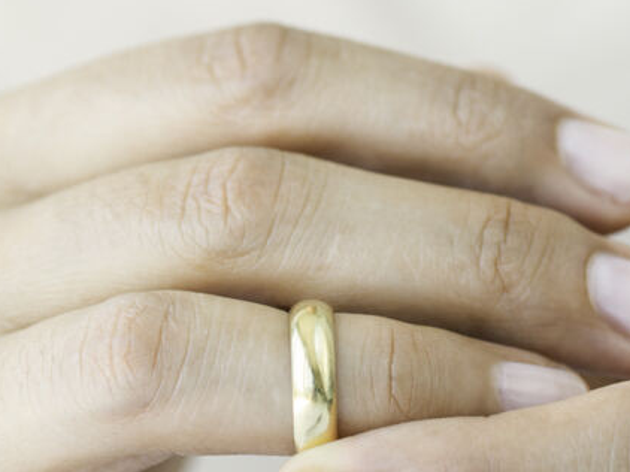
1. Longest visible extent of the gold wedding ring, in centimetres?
2.0
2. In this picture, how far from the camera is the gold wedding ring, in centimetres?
32.1
